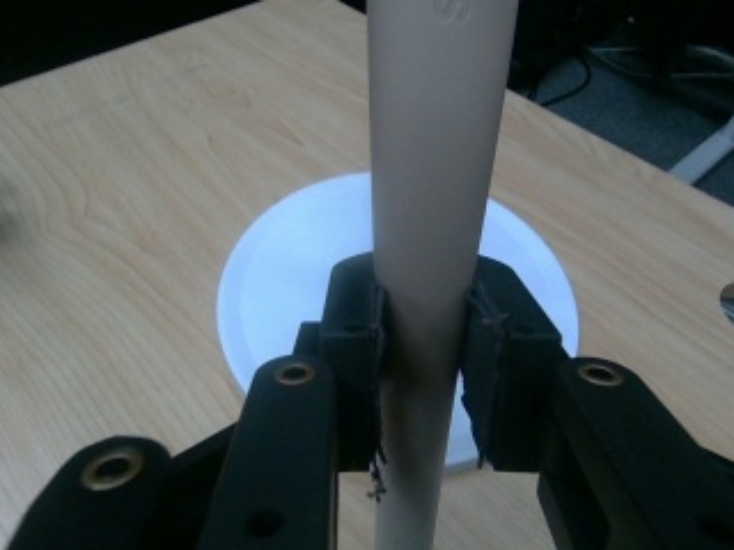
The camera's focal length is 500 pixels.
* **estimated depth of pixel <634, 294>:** 31.2 centimetres
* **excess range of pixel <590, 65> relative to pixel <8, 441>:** 142.5 centimetres
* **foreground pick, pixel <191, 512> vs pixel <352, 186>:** pixel <191, 512>
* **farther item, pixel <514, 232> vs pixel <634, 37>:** pixel <634, 37>
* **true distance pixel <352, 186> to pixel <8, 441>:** 24.3 centimetres
